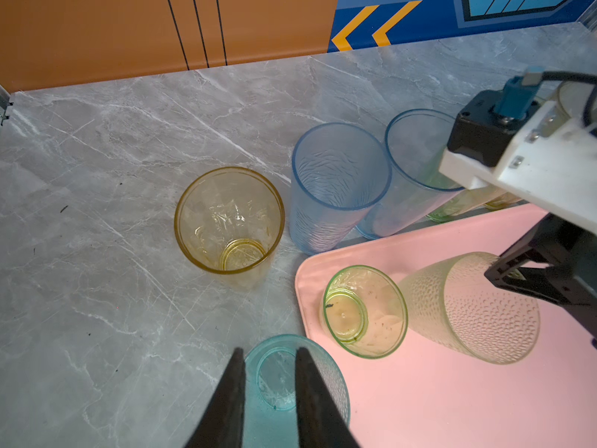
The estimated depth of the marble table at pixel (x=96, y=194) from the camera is 32.2 cm.
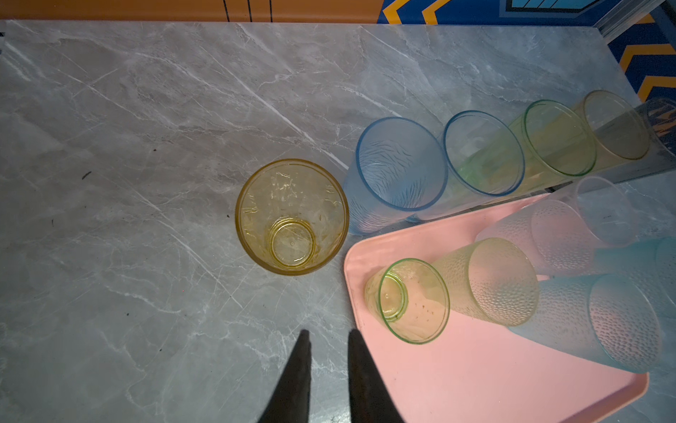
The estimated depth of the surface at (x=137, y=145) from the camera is 30.1 cm.
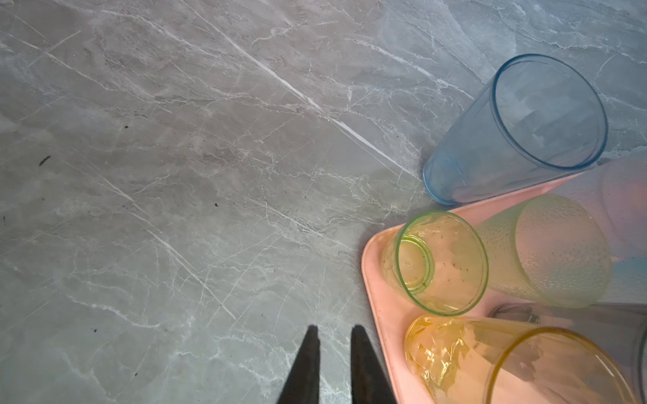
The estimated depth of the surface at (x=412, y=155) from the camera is 30.7 cm.
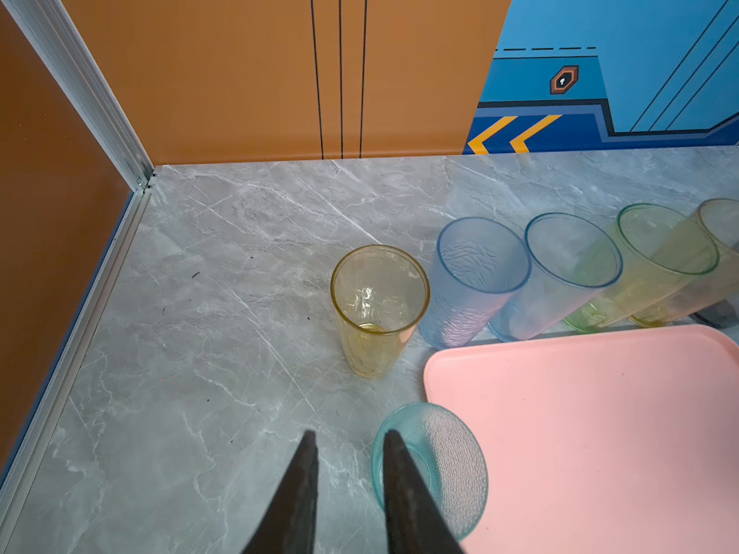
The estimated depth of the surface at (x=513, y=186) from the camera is 54.9 cm.
